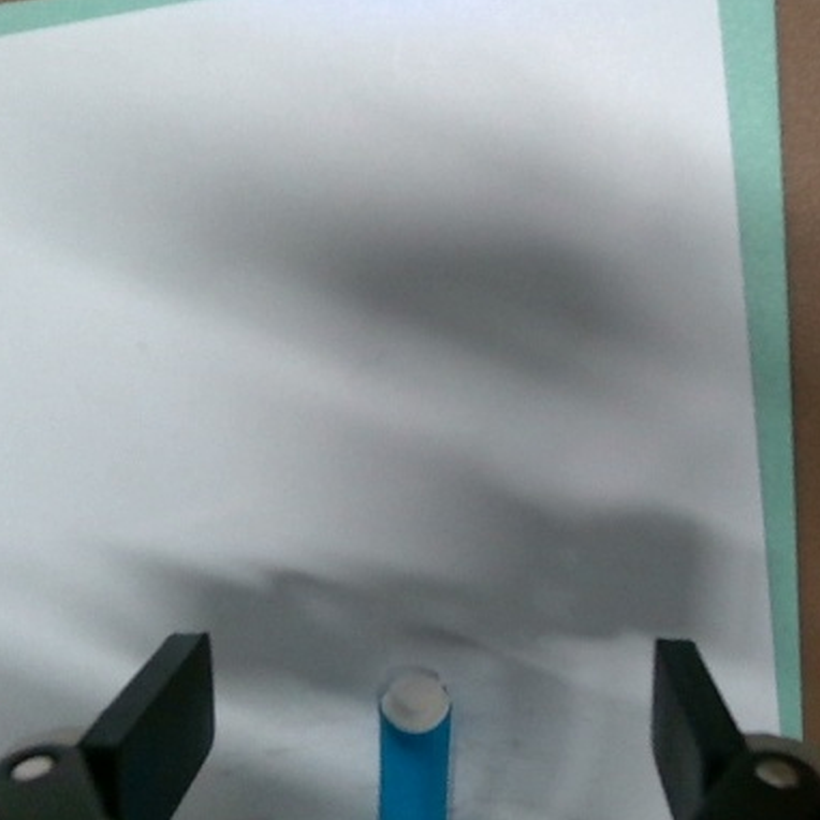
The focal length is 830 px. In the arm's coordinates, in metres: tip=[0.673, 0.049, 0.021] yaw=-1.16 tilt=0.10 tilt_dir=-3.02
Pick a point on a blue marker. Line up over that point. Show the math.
Blue marker: at (415, 703)
Going straight down, the gripper lands at: (448, 610)
Offset right in the image: about -0.008 m
Offset up in the image: about -0.021 m
Image right, in the arm's axes = (cos(yaw), sin(yaw)) = (cos(-1.16), sin(-1.16)) = (0.399, -0.917)
Image up, in the arm's axes = (-sin(yaw), cos(yaw)) = (0.917, 0.399)
Move = offset right * image right + offset up * image up = -0.008 * (0.399, -0.917) + (-0.021) * (0.917, 0.399) = (-0.022, -0.001) m
Goal = tip + move = (0.673, 0.049) + (-0.022, -0.001) = (0.651, 0.048) m
Length of the move = sqrt((-0.022)^2 + (-0.001)^2) = 0.022 m
Already lined up (within 0.02 m)? 0.022 >= 0.02, so no
